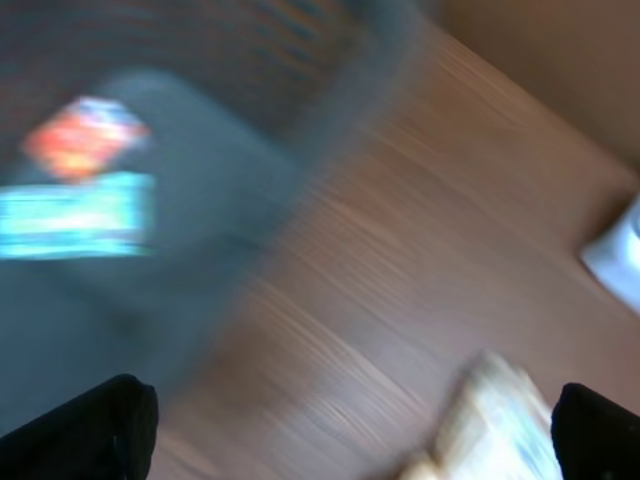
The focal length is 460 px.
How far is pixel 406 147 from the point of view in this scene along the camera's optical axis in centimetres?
51.2

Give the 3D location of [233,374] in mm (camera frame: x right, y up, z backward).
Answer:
(-82, -129, -440)

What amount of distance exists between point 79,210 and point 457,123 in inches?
16.08

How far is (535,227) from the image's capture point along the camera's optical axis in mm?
499

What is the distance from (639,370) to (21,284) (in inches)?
24.41

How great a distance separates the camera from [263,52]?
520 millimetres

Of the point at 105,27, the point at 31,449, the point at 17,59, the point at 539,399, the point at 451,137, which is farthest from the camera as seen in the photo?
the point at 451,137

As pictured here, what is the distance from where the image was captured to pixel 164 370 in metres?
0.409

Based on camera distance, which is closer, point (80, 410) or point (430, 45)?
point (80, 410)

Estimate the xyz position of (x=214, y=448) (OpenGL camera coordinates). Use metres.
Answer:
(-0.096, -0.192, -0.423)

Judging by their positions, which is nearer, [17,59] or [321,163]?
[17,59]

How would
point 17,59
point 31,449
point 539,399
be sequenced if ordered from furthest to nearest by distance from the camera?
1. point 539,399
2. point 17,59
3. point 31,449

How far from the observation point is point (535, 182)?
1.684 feet

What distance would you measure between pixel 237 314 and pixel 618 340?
41.0cm

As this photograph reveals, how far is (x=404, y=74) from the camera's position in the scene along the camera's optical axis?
1.757 ft

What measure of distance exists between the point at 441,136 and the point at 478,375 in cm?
26.8

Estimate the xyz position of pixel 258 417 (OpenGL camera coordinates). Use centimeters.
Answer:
(-5.7, -16.8, -43.2)

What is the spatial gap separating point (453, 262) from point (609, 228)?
199mm

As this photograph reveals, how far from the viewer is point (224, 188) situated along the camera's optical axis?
454 mm

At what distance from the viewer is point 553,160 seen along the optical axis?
1.713ft

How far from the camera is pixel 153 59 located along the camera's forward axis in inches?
18.63

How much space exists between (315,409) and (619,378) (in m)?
0.327

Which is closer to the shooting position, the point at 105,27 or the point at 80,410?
the point at 80,410
